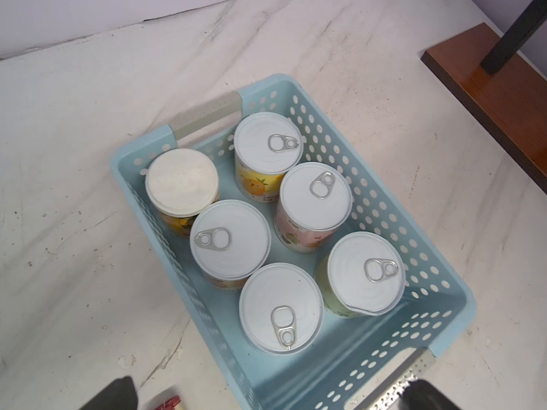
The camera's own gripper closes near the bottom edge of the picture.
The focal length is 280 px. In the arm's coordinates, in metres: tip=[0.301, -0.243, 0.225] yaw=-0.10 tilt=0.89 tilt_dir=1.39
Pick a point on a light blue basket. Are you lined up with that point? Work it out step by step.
Light blue basket: at (292, 392)
Spot straight below the gripper: (253, 377)
Offset right in the picture ~ 0.041 m
Offset up in the picture ~ -0.013 m
Picture right, in the arm's axes = (cos(yaw), sin(yaw)) = (cos(-0.10), sin(-0.10)) = (0.995, -0.100)
Picture up, in the arm's axes = (-sin(yaw), cos(yaw)) = (0.100, 0.995)
Move = offset right * picture right + offset up * picture up = 0.041 * (0.995, -0.100) + (-0.013) * (0.100, 0.995) = (0.039, -0.017) m
Goal = tip + move = (0.301, -0.243) + (0.039, -0.017) = (0.340, -0.260) m
Distance to move = sqrt(0.039**2 + (-0.017)**2) = 0.043 m
Lined up (within 0.02 m)? 0.043 >= 0.02, so no
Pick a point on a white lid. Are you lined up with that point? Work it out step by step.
White lid: at (281, 288)
Spot straight below the gripper: (253, 377)
Offset right in the picture ~ 0.021 m
Offset up in the picture ~ 0.069 m
Picture right, in the arm's axes = (cos(yaw), sin(yaw)) = (cos(-0.10), sin(-0.10)) = (0.995, -0.100)
Picture up, in the arm's axes = (-sin(yaw), cos(yaw)) = (0.100, 0.995)
Move = offset right * picture right + offset up * picture up = 0.021 * (0.995, -0.100) + 0.069 * (0.100, 0.995) = (0.028, 0.067) m
Goal = tip + move = (0.301, -0.243) + (0.028, 0.067) = (0.329, -0.176) m
Distance to move = sqrt(0.028**2 + 0.067**2) = 0.073 m
Lined up (within 0.02 m)? 0.073 >= 0.02, so no
